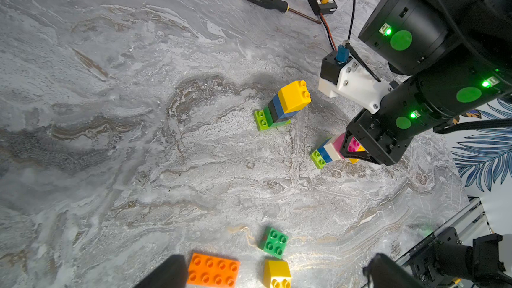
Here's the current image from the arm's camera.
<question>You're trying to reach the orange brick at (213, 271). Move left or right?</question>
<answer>Left</answer>
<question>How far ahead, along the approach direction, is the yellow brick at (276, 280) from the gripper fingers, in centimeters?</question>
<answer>About 10.5 cm</answer>
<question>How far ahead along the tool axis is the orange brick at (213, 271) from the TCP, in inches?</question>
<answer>About 3.9 in</answer>
